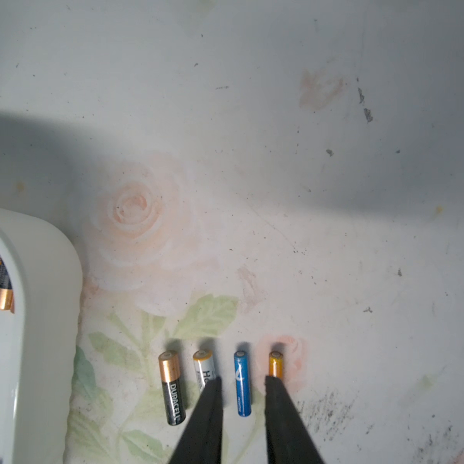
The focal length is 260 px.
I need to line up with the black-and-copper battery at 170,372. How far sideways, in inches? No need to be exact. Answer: left by 2
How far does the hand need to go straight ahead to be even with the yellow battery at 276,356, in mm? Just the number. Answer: 70
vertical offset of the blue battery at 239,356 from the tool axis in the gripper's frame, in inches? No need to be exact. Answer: down by 3
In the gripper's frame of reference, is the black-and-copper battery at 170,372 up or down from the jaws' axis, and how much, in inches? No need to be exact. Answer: down by 3
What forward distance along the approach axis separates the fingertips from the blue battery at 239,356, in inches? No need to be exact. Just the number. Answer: 3
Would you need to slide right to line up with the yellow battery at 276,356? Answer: yes
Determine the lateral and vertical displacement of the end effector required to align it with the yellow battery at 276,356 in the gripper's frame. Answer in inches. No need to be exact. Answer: right by 1; down by 3
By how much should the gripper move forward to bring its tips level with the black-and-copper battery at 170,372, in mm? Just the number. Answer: 65
